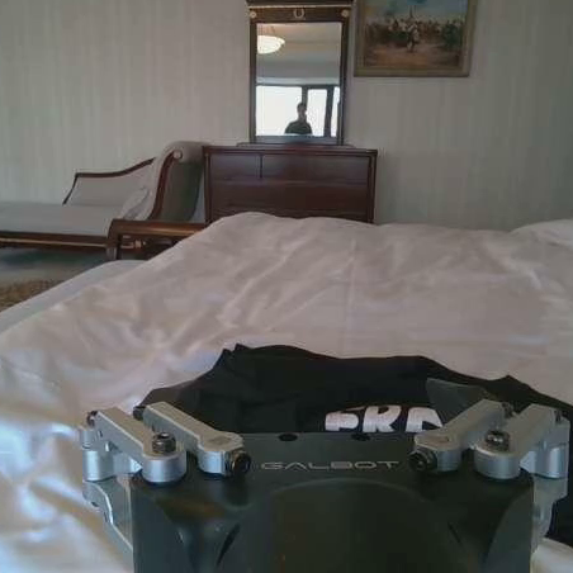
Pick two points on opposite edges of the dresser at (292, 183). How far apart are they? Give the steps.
Real size: about 111.6 cm
Endpoints: (206, 183), (374, 183)
Apparent size = 374 - 206 = 168 px
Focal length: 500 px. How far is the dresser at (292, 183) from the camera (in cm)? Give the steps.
Depth = focal length * real size / apparent size = 500 * 111.6 / 168 = 332.1 cm
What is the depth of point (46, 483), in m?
0.41
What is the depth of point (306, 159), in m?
3.23
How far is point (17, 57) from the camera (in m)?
3.79
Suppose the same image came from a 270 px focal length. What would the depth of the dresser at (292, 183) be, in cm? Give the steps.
Depth = focal length * real size / apparent size = 270 * 111.6 / 168 = 179.4 cm
